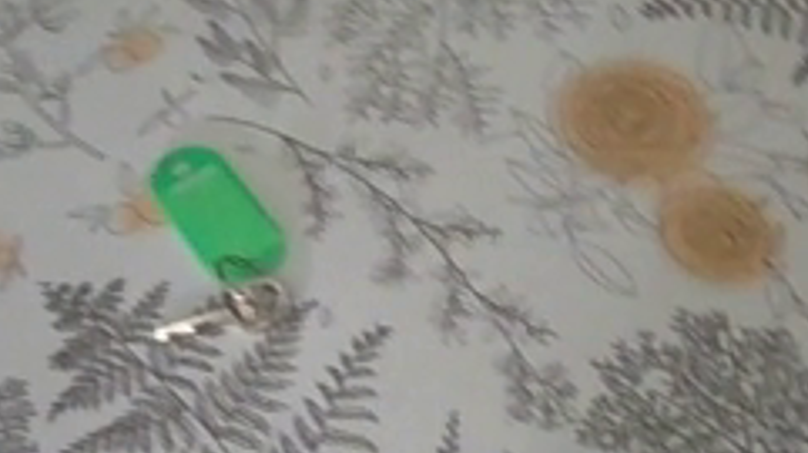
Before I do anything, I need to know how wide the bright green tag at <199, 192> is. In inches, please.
About 0.9 inches across.
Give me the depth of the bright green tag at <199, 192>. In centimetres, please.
Roughly 35.1 centimetres from the viewpoint.
